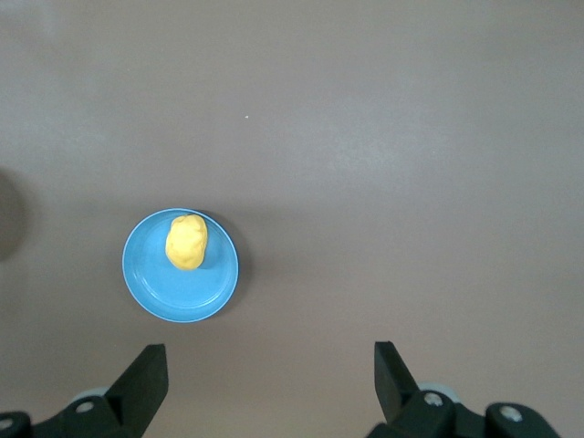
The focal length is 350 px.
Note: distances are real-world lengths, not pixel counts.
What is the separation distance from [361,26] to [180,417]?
2.477 feet

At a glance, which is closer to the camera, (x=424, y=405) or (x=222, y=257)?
(x=424, y=405)

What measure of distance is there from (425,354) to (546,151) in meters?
0.40

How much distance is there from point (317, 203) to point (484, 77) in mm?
336

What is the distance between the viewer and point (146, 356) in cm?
13.5

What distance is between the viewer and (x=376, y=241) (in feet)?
1.97

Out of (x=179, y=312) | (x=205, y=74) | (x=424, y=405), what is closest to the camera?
(x=424, y=405)

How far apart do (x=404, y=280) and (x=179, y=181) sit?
1.381 ft

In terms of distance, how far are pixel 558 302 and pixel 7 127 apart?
990 millimetres

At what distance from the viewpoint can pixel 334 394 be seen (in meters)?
0.64

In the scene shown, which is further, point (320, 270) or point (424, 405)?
point (320, 270)

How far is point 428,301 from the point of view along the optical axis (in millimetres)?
611

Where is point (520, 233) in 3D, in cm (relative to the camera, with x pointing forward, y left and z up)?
(59.1, -38.2, -2.1)

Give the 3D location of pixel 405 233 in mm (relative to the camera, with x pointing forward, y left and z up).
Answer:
(597, -188, -21)

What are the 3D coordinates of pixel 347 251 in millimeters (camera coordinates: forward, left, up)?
(604, -90, -53)

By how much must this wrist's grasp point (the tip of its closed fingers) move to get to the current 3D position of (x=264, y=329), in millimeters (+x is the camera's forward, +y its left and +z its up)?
(463, 43, -135)

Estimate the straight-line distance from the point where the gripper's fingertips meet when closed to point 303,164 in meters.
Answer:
0.45

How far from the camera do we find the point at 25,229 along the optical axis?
0.62 metres

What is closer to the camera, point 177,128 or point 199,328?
point 177,128

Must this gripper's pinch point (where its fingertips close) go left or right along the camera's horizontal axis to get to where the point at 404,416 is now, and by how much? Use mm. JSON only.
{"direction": "right", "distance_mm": 41}

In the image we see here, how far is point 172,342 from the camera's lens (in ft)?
2.08

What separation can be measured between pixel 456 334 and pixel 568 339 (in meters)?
0.19

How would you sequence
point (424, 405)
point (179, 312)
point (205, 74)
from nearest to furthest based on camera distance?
1. point (424, 405)
2. point (205, 74)
3. point (179, 312)

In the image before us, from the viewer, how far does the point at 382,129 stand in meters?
0.58

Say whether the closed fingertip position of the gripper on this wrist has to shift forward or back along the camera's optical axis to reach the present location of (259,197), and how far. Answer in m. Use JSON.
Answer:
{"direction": "forward", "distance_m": 0.433}

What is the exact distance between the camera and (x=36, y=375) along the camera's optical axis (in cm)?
65.1

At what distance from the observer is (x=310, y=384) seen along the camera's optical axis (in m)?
0.64
